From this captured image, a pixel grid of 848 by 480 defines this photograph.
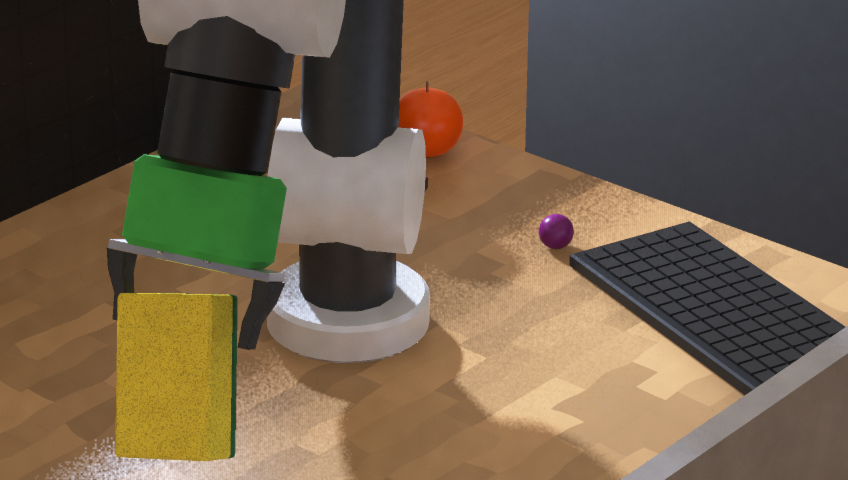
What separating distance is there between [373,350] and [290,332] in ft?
0.233

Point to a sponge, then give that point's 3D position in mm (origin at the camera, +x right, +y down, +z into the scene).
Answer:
[176, 376], at (-157, 87, 1791)

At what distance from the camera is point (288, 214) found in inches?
90.50

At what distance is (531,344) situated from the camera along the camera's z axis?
2.369 meters

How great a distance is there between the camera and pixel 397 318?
2337 millimetres

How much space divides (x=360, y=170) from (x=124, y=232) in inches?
19.73

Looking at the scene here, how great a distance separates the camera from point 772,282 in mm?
2434

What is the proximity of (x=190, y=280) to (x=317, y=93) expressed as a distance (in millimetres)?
267

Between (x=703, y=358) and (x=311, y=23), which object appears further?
(x=703, y=358)

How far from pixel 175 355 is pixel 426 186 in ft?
2.813

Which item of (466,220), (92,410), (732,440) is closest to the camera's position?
(732,440)

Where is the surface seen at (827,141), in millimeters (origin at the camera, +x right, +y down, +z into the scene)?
(417, -102, 2918)

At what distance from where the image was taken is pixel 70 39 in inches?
106.02

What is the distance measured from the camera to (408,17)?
522.5 centimetres

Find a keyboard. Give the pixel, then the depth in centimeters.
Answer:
[709, 302], 240.1 centimeters

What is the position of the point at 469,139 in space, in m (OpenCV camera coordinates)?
(0.044, -0.097, 2.724)

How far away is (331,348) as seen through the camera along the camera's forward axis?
2329mm

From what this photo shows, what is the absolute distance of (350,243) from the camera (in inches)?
91.11

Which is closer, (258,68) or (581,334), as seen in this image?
(258,68)
